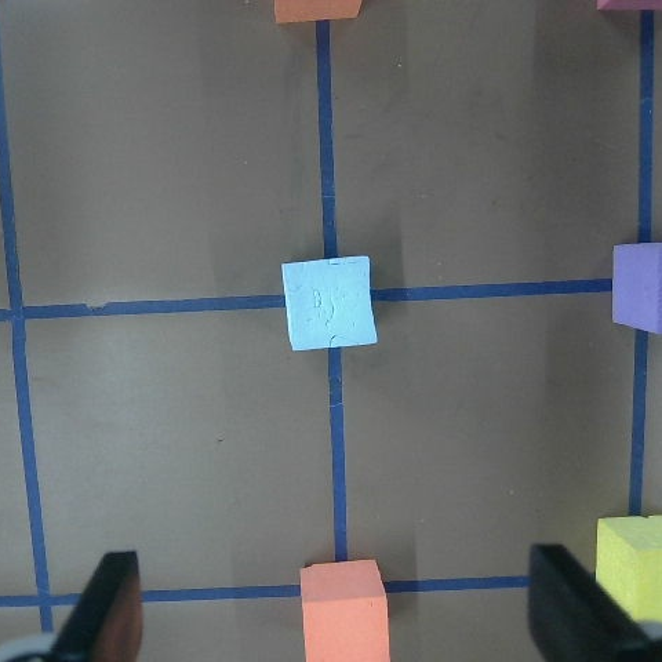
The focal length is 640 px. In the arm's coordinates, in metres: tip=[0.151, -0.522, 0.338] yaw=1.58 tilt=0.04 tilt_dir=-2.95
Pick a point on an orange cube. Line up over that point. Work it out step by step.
Orange cube: at (342, 593)
Going straight down, the gripper lands at: (303, 374)
Gap right in the image ≈ 0.025 m
Gap up in the image ≈ -0.161 m
Image right, in the arm's axes = (cos(yaw), sin(yaw)) = (cos(1.58), sin(1.58)) = (-0.009, 1.000)
Image up, in the arm's axes = (-sin(yaw), cos(yaw)) = (-1.000, -0.009)
Move = gap right × image right + gap up × image up = 0.025 × (-0.009, 1.000) + (-0.161) × (-1.000, -0.009) = (0.161, 0.026) m
Target = tip + move = (0.151, -0.522) + (0.161, 0.026) = (0.312, -0.496) m
Distance to move = √(0.161² + 0.026²) = 0.163 m
Lined up already (within 0.02 m)? 0.163 ≥ 0.02, so no
